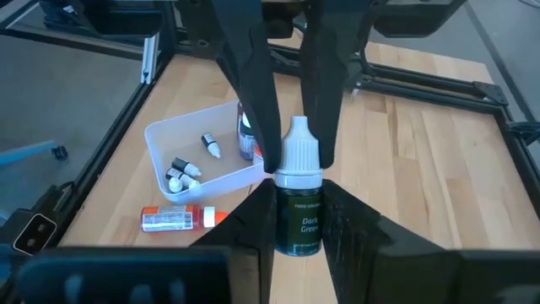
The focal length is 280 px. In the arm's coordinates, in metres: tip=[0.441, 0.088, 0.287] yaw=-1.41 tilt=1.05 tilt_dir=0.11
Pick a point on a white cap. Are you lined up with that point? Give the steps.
White cap: pixel (299, 151)
Spot straight below the gripper: (295, 199)
Gap right in the image: about -0.002 m
Gap up in the image: about 0.006 m
Image right, in the arm's axes = (cos(yaw), sin(yaw)) = (cos(-1.41), sin(-1.41)) = (0.160, -0.987)
Image up, in the arm's axes = (-sin(yaw), cos(yaw)) = (0.987, 0.160)
Move = gap right * image right + gap up * image up = -0.002 * (0.160, -0.987) + 0.006 * (0.987, 0.160) = (0.006, 0.003) m
Target = tip + move = (0.441, 0.088) + (0.006, 0.003) = (0.447, 0.091) m
Distance to move = sqrt(0.006^2 + 0.003^2) = 0.007 m
Lined up (within 0.02 m)? 0.007 < 0.02, so yes
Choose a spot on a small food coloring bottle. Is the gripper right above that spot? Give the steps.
Small food coloring bottle: pixel (300, 221)
Spot straight below the gripper: (295, 199)
Gap right in the image: about 0.000 m
Gap up in the image: about -0.013 m
Image right, in the arm's axes = (cos(yaw), sin(yaw)) = (cos(-1.41), sin(-1.41)) = (0.160, -0.987)
Image up, in the arm's axes = (-sin(yaw), cos(yaw)) = (0.987, 0.160)
Move = gap right * image right + gap up * image up = 0.000 * (0.160, -0.987) + (-0.013) * (0.987, 0.160) = (-0.013, -0.002) m
Target = tip + move = (0.441, 0.088) + (-0.013, -0.002) = (0.428, 0.086) m
Distance to move = sqrt((-0.013)^2 + (-0.002)^2) = 0.013 m
Lined up (within 0.02 m)? 0.013 < 0.02, so yes
